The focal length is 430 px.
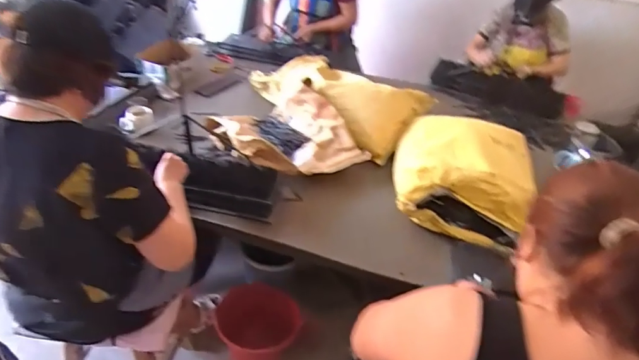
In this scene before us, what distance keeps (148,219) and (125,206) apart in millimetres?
56

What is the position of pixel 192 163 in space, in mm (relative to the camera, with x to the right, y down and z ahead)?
(-384, -50, 1286)

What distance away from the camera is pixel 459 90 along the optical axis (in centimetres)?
214.8

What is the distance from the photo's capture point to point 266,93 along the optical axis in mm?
1950

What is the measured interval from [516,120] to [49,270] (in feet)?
6.372

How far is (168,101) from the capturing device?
193.9 cm

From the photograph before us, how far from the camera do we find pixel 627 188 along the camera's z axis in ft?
1.917

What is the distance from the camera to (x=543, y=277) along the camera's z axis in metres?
0.639

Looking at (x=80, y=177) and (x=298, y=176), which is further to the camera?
(x=298, y=176)

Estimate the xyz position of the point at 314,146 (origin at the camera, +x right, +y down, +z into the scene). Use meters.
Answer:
(-0.020, -0.123, 1.552)

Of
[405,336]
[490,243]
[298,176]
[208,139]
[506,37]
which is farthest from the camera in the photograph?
[506,37]

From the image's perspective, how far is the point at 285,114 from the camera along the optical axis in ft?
5.721

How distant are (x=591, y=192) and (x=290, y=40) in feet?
6.445

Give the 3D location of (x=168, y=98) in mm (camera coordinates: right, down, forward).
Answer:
(-687, -370, 1945)

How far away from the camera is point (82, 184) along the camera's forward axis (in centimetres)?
83.9

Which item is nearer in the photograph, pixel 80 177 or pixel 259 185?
pixel 80 177

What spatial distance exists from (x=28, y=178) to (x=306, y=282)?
37.48 inches

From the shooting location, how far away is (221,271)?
1.579 meters

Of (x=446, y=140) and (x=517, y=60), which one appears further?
(x=517, y=60)

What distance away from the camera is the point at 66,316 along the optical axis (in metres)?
1.022

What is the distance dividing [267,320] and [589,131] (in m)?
1.458

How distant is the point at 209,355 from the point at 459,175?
3.599 feet

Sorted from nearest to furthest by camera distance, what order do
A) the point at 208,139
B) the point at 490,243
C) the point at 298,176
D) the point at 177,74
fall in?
the point at 490,243 < the point at 298,176 < the point at 208,139 < the point at 177,74
